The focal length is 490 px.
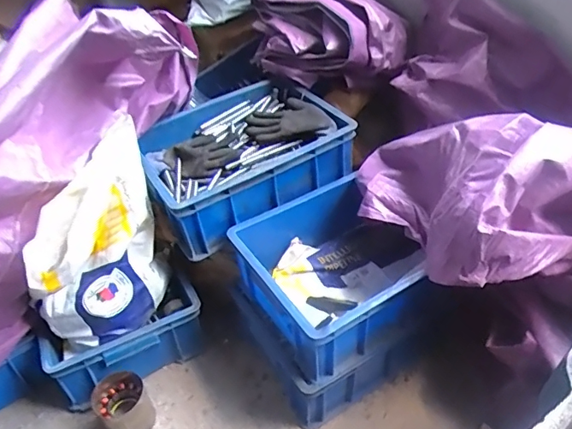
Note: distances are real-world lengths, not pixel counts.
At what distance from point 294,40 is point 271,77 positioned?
0.11 metres

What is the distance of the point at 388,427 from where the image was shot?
89.8cm

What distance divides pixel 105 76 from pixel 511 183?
68.2 cm

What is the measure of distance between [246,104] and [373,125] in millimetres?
317

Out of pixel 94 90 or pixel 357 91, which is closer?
pixel 94 90

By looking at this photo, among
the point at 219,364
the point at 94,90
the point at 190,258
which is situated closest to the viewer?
the point at 94,90

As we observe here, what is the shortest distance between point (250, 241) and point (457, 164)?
40.9 cm

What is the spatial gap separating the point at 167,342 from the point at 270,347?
0.671 ft

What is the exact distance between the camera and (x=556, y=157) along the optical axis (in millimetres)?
657

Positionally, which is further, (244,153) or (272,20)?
(272,20)

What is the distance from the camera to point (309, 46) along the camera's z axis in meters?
1.04

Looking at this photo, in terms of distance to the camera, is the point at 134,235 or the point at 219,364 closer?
the point at 134,235

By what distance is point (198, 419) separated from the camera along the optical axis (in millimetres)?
960

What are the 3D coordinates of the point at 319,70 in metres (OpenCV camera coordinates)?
(0.069, -0.298, 1.019)

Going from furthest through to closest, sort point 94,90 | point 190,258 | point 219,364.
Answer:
point 219,364, point 190,258, point 94,90

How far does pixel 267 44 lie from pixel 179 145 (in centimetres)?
31.2

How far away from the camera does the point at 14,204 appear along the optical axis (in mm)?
732

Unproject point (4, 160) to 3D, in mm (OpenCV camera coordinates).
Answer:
(-404, -77, 706)

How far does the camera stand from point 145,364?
98.4 cm

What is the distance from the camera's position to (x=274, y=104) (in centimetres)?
109.9

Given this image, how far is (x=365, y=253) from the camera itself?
3.327 ft

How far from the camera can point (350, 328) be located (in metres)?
0.77

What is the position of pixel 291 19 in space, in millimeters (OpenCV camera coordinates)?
(13, -422, 1064)
